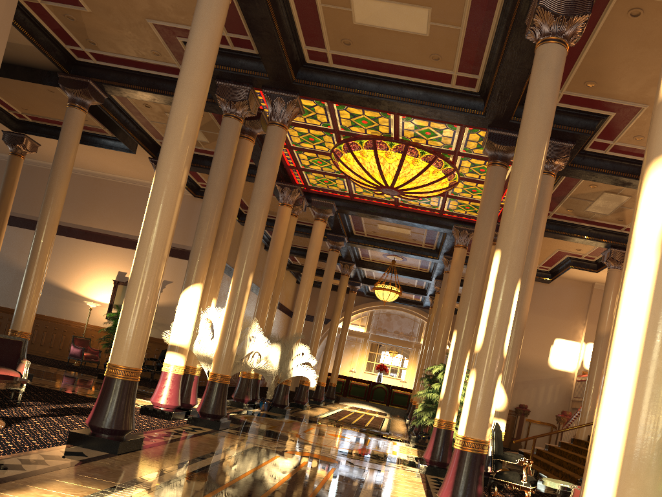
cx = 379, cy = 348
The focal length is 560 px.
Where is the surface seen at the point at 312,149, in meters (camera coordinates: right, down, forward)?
(-1.49, -4.51, 12.77)

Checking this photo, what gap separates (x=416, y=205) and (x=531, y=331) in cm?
743

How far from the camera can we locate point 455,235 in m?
15.3

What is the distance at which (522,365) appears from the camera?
20.0 meters

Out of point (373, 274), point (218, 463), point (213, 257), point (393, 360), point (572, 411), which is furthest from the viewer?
point (393, 360)

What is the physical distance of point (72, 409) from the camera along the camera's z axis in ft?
27.9

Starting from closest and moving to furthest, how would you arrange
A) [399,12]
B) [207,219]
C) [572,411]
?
1. [399,12]
2. [207,219]
3. [572,411]

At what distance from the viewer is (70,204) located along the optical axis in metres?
18.6

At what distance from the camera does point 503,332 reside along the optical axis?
6004 mm

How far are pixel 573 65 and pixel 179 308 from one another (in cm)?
717

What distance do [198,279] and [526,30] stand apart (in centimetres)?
625

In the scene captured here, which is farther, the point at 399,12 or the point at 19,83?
the point at 19,83

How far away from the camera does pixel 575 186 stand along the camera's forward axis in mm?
11895

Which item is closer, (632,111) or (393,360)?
(632,111)

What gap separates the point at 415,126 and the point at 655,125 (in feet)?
30.1

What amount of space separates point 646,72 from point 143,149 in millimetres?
11615

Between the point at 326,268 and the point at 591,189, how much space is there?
30.5 ft

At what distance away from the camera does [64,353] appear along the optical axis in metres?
18.3

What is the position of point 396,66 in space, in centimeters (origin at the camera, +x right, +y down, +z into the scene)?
(27, -443, 884)

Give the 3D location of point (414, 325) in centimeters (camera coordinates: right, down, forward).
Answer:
(219, -128, 3140)

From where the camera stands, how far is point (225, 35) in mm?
8930

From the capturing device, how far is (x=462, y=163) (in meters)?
11.9

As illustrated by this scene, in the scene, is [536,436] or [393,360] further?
[393,360]
